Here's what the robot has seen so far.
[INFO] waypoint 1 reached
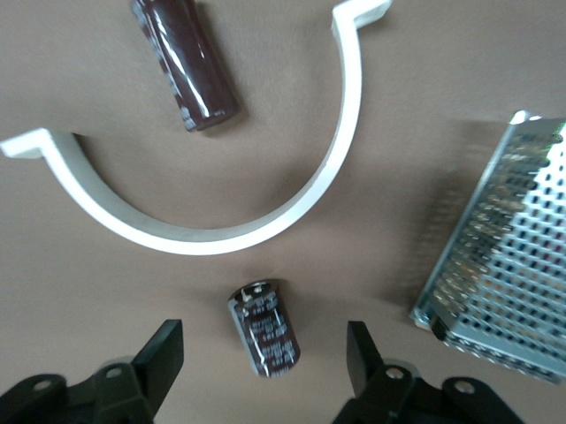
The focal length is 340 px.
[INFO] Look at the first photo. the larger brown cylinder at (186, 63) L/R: Left.
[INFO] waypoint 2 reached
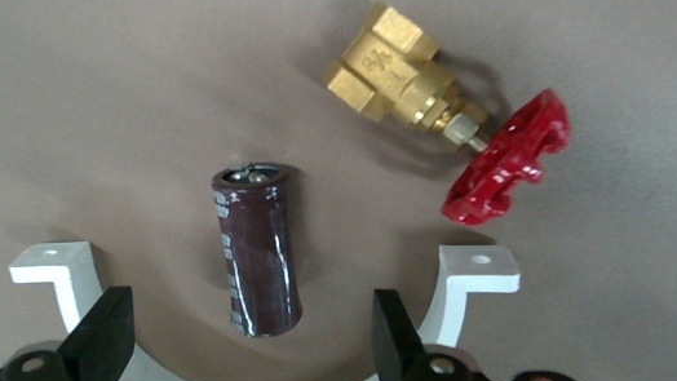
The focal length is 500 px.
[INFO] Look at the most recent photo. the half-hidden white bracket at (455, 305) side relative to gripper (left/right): Right.
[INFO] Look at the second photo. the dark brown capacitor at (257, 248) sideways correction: 1 millimeter right.
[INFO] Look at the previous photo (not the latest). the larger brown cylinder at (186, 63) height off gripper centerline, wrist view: 132 millimeters up.
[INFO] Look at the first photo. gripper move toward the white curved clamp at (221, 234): 25 millimeters left, 50 millimeters up, 28 millimeters forward.
